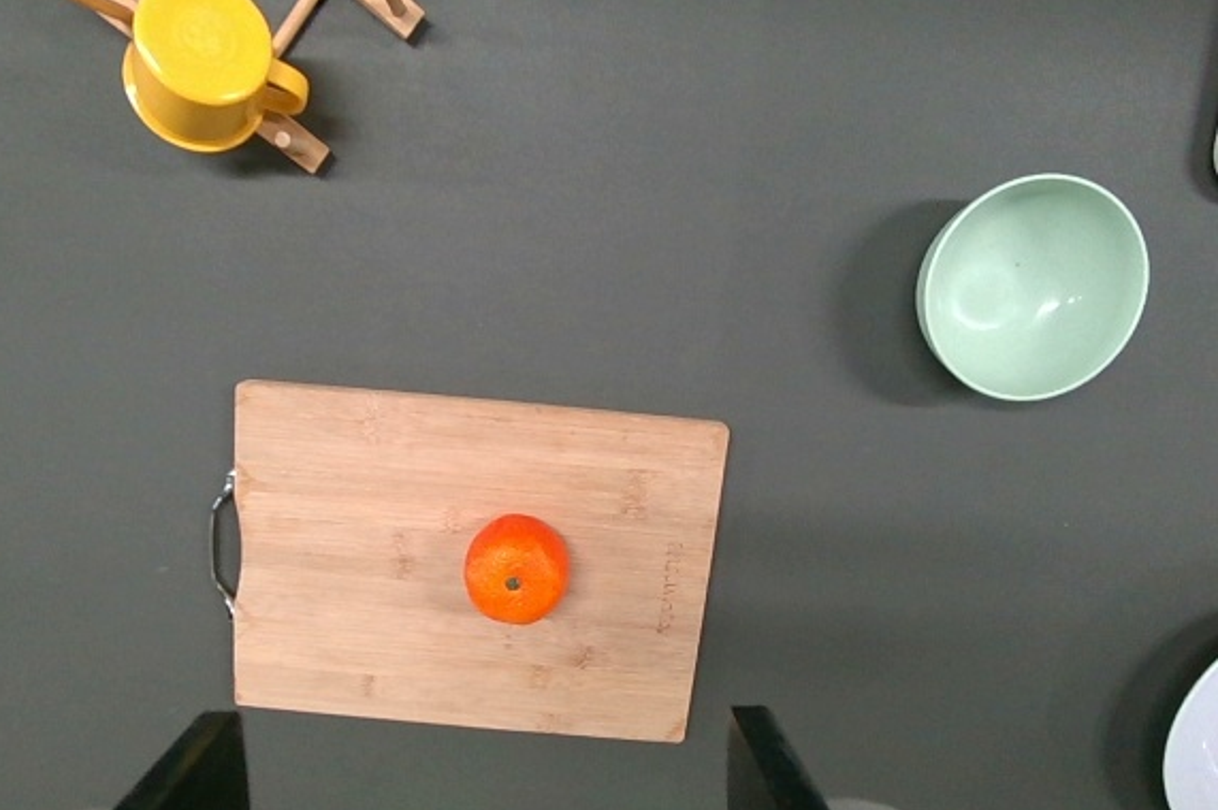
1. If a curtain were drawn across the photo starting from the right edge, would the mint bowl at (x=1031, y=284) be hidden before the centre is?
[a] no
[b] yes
b
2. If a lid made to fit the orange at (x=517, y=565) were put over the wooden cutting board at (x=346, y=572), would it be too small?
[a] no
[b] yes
b
